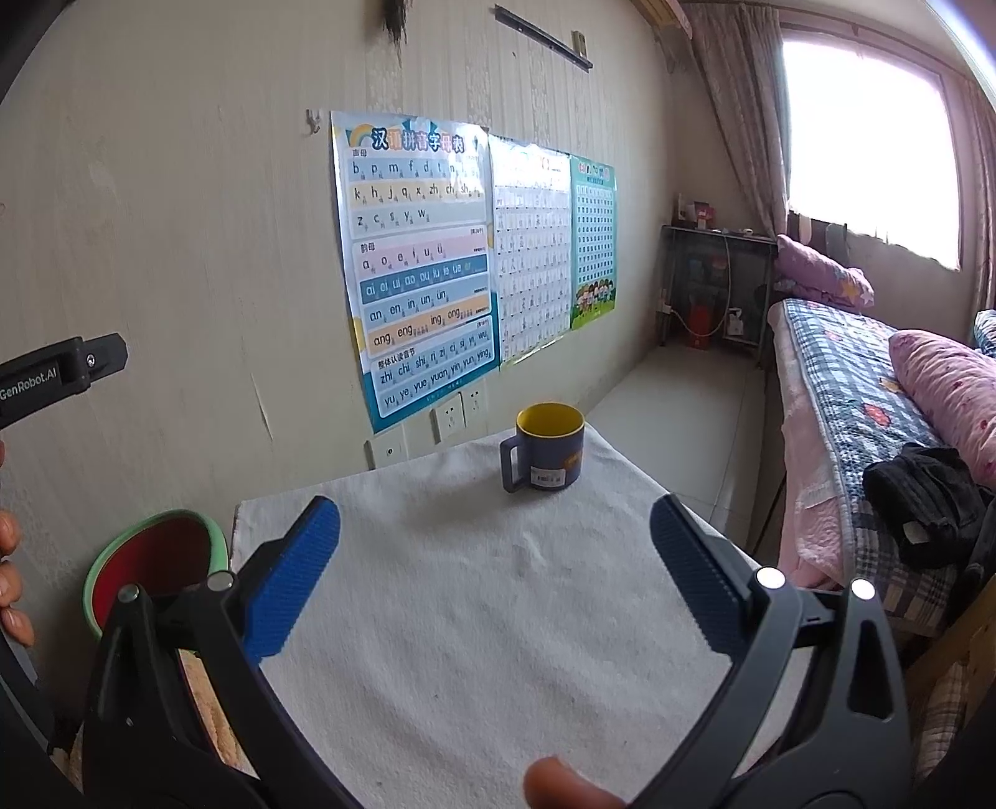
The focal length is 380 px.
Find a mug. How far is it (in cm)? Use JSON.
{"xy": [544, 459], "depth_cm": 44.2}
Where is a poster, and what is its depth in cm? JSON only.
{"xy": [413, 181], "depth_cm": 61.6}
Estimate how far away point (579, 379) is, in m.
1.381
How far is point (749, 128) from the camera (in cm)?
150.3
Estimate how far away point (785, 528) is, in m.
0.416
